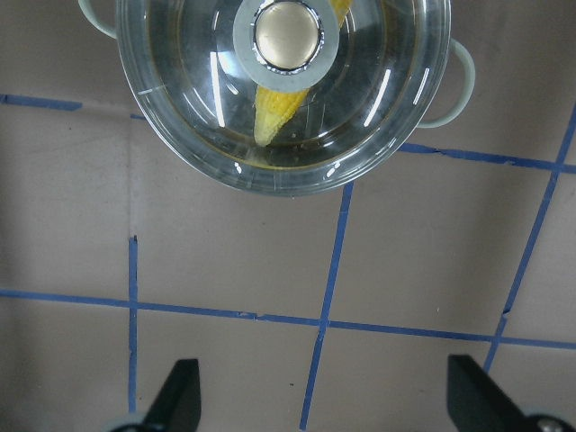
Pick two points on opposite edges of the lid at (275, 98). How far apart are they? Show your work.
Real span ≈ 22.4 cm
Opposite edges: (136, 98), (432, 98)
Span in the image = 432 − 136 = 296 px
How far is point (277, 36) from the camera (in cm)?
24.7
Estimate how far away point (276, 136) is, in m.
0.41
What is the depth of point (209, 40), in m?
0.40
